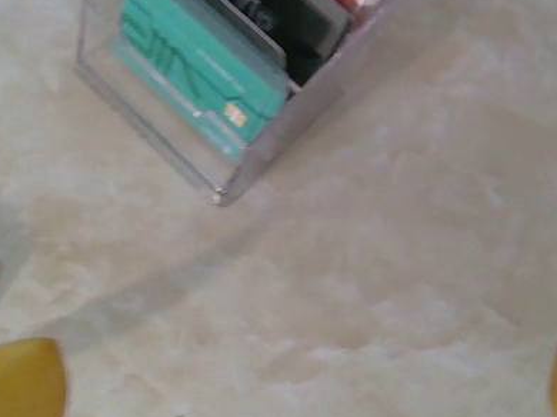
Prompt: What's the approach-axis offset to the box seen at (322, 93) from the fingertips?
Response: approx. 18.6 centimetres

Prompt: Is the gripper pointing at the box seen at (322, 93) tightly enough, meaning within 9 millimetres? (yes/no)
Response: no

